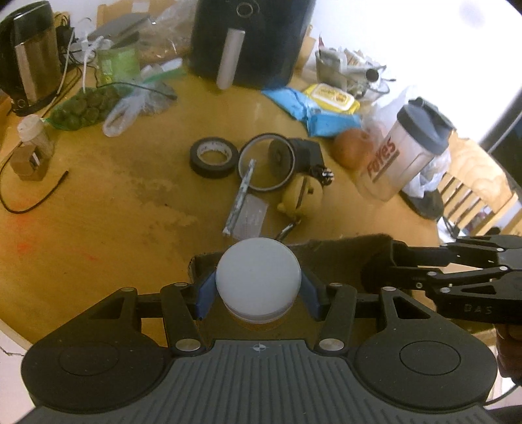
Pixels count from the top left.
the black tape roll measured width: 7.1 cm.
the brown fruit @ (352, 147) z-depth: 39.0 cm.
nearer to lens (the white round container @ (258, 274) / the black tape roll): The white round container.
